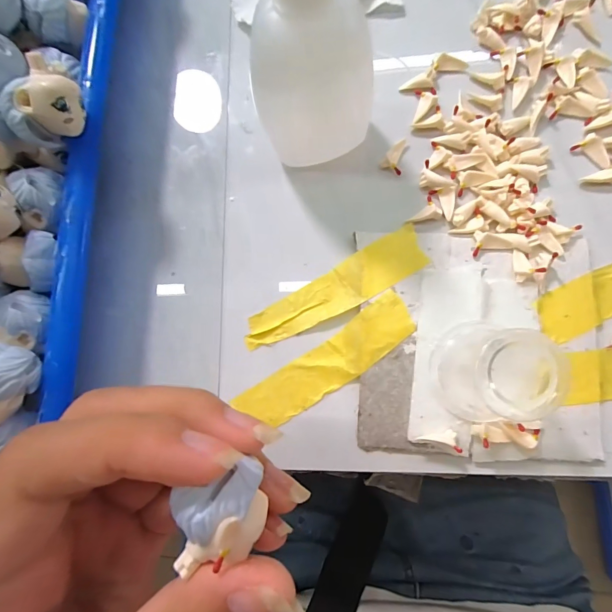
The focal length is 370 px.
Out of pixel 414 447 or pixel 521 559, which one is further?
pixel 521 559

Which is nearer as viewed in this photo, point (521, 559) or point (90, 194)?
point (90, 194)

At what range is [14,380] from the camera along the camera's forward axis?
12.4 centimetres

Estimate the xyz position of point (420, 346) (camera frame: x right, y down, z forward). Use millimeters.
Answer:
(46, 16, 147)

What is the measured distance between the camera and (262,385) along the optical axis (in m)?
0.155

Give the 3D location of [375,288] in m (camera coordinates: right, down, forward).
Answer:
(0.029, -0.007, 0.154)

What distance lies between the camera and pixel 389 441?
0.146 metres

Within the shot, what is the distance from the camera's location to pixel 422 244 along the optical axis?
0.515 ft

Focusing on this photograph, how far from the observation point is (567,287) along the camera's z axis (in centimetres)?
14.8

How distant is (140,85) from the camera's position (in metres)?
0.185

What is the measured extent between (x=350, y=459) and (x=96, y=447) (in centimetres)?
9.9

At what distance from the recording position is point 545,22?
0.547ft

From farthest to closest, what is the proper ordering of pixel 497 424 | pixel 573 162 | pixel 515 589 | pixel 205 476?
pixel 515 589, pixel 573 162, pixel 497 424, pixel 205 476

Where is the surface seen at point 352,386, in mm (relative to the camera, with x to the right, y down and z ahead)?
(19, 33, 151)

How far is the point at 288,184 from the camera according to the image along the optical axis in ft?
0.557

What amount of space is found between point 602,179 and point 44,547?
0.736 feet

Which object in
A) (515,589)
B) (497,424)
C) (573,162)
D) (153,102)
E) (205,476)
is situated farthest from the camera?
(515,589)

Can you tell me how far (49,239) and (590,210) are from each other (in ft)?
0.729

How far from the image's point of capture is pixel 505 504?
11.49 inches

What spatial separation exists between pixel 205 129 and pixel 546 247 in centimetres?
16.2

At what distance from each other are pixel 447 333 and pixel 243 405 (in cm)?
8.9

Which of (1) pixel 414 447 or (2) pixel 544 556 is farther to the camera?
(2) pixel 544 556

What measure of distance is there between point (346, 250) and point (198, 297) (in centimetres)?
6.9
